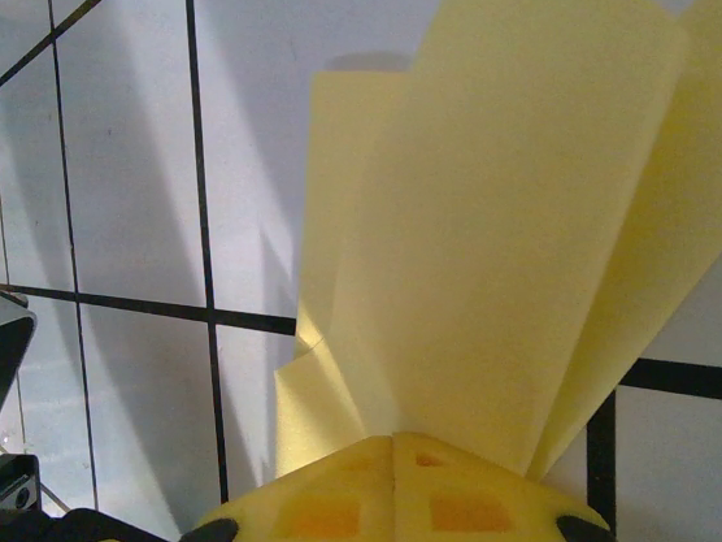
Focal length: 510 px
the paper at <525, 191> z-depth - 6.8cm.
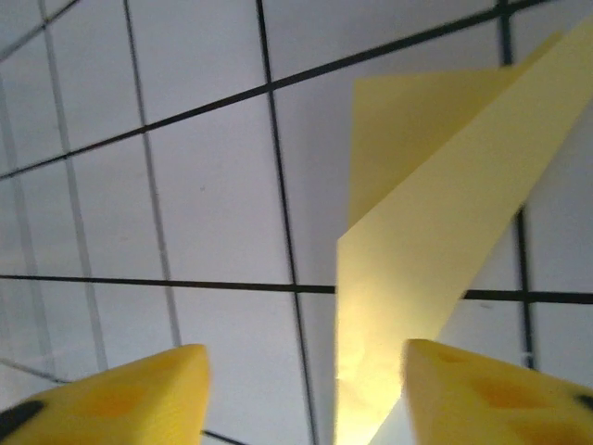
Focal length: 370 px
the folded paper at <435, 241> z-depth - 14.6cm.
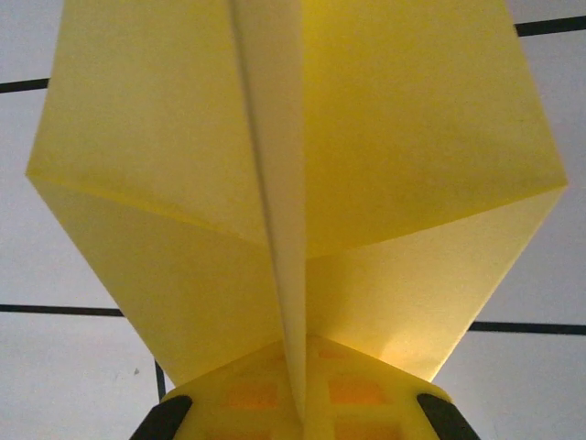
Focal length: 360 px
point <535, 334> z-depth - 12.8cm.
